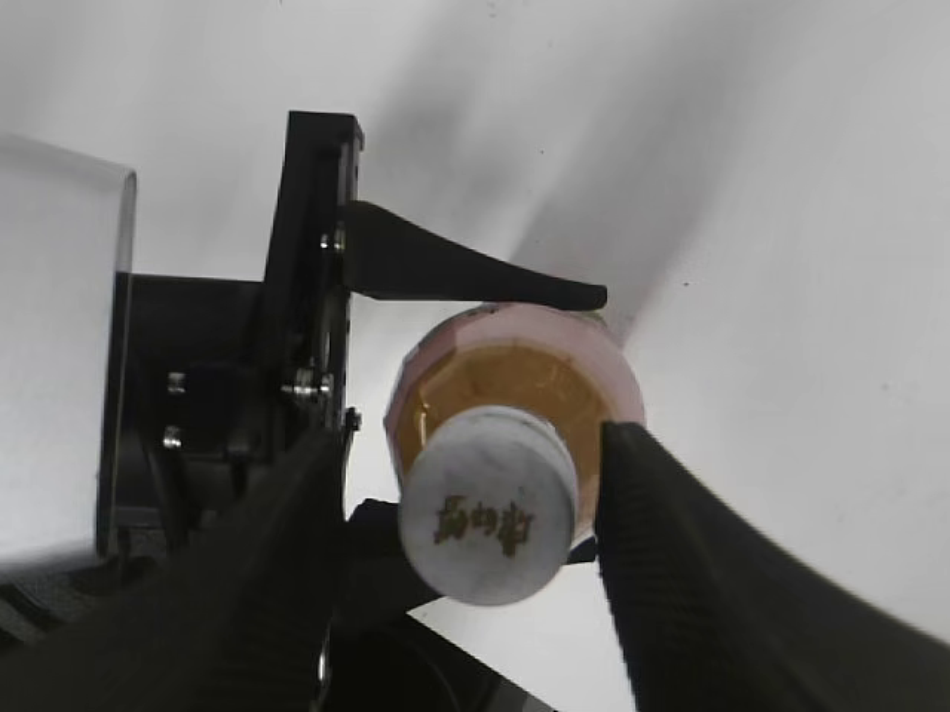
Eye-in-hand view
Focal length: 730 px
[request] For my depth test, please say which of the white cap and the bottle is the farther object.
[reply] bottle
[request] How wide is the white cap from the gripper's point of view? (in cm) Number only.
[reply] 2.8
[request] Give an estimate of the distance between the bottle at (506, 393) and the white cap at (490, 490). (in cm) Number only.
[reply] 4.0
